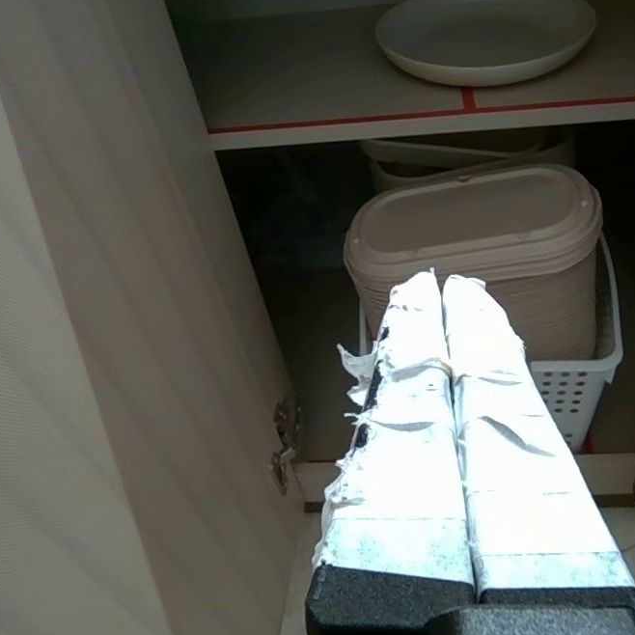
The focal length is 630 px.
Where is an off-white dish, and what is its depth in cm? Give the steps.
Position in the image: (486, 31)
Edges: (377, 42), (594, 28)
Size in pixels = √((594 − 377)² + (42 − 28)²) = 217 px
True size ≈ 19.8 cm
Depth = focal length × true size / size in pixels = 630 × 19.8 / 217 = 57.5 cm
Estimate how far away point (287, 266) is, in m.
1.059
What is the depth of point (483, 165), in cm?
64.5
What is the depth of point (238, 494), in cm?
56.8
